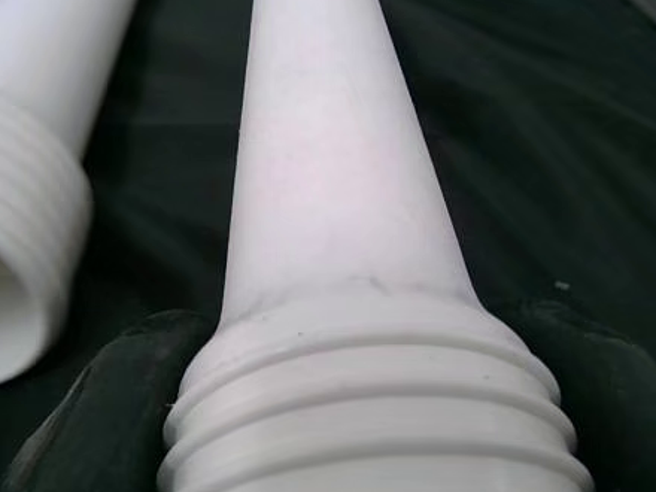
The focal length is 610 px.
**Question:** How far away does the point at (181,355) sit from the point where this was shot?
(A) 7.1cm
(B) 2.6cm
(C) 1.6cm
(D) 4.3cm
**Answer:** (A) 7.1cm

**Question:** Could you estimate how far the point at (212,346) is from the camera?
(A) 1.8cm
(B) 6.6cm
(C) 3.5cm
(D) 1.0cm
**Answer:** (B) 6.6cm

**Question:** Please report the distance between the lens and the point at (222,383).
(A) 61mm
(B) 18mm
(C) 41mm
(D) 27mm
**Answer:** (A) 61mm

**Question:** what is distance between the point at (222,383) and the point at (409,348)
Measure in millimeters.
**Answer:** 19mm.

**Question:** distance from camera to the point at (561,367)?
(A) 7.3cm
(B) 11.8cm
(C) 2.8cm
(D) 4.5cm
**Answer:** (A) 7.3cm

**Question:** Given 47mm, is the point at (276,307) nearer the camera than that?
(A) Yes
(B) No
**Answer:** (B) No

